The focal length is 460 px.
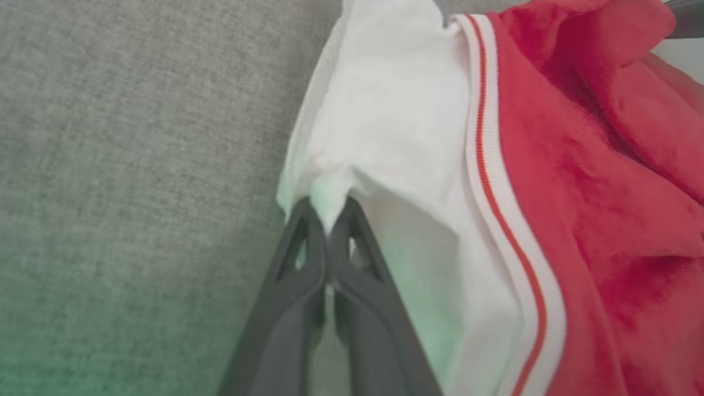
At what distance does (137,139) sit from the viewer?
0.096m

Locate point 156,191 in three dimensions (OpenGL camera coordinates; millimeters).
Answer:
(-41, 1, -97)

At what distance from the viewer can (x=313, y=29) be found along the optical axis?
5.02 inches

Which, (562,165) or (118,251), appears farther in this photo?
(562,165)

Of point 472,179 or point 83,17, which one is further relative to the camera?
point 472,179

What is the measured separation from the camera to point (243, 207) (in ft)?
0.349

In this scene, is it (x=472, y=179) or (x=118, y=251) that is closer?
(x=118, y=251)

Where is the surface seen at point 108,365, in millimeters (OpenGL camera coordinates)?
(-45, -31, -89)

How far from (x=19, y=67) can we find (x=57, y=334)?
52mm

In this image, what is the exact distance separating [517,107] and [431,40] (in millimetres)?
45

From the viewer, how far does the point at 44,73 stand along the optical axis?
8.9 centimetres

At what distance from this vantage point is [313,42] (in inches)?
4.97

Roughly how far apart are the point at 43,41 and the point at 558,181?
16.4 centimetres

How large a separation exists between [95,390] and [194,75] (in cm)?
6.7

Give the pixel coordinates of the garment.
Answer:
(582, 231)

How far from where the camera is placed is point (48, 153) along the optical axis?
8.7cm

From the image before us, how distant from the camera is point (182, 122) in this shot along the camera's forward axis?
0.334 feet

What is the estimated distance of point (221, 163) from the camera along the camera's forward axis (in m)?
0.105
